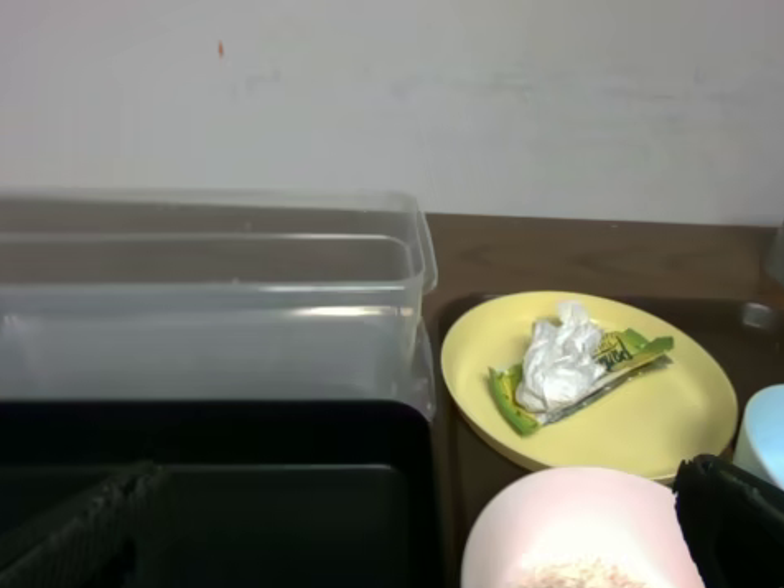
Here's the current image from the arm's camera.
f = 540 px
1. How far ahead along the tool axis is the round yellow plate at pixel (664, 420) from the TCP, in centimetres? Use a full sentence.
Measured along the approach axis, the fingertips are short of the round yellow plate at pixel (664, 420) by 19.6 centimetres.
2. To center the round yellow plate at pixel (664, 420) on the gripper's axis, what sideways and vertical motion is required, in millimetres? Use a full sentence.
The alignment correction needed for the round yellow plate at pixel (664, 420) in the tool frame is 153 millimetres right and 144 millimetres down.
